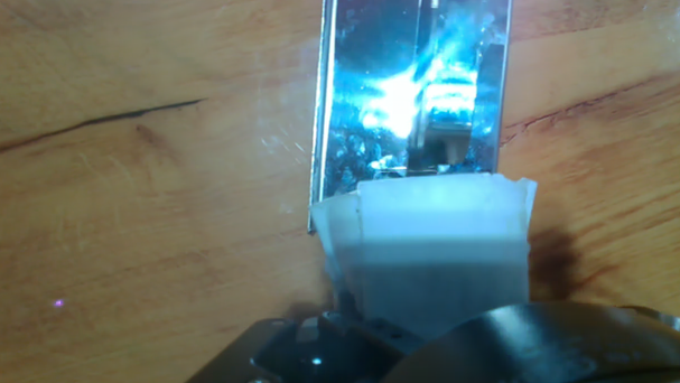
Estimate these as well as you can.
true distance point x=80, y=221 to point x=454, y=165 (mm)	209
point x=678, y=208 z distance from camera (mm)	281
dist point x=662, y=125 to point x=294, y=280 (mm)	222
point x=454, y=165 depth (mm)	277
